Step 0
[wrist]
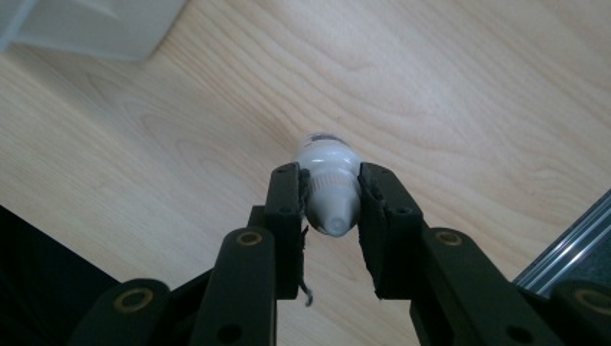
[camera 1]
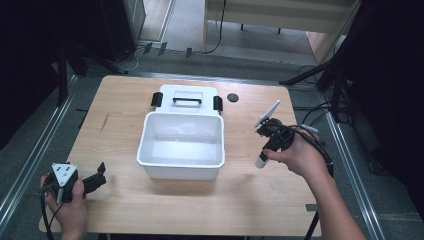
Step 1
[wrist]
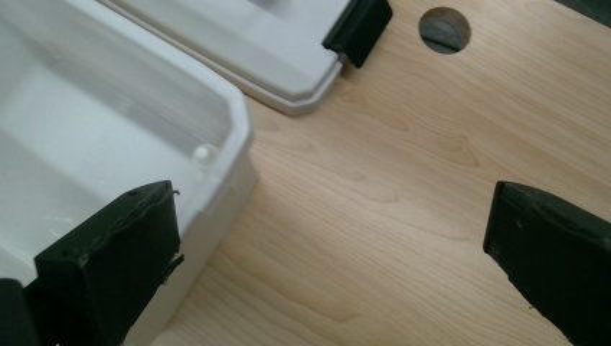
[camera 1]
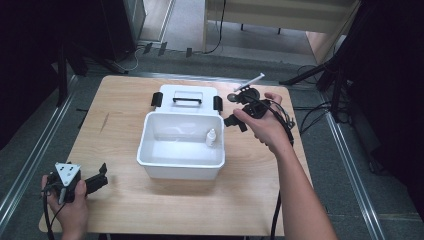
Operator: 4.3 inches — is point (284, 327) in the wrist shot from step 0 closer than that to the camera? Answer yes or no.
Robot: no
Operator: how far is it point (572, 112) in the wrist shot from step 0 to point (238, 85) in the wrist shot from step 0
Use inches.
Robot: 9.3
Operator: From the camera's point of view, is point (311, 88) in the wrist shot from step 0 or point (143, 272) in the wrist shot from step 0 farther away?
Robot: point (143, 272) in the wrist shot from step 0
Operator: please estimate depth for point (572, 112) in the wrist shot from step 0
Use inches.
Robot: 8.7
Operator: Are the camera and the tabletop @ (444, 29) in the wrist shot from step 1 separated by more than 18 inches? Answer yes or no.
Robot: no
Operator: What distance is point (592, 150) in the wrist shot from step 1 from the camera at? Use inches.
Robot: 10.6
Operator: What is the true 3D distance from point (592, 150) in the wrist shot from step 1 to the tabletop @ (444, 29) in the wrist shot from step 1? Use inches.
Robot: 6.6
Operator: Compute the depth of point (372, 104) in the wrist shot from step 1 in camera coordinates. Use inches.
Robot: 10.7
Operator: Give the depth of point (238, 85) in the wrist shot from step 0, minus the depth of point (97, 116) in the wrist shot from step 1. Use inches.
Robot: -1.8
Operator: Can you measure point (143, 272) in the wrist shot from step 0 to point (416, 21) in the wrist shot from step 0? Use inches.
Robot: 11.0
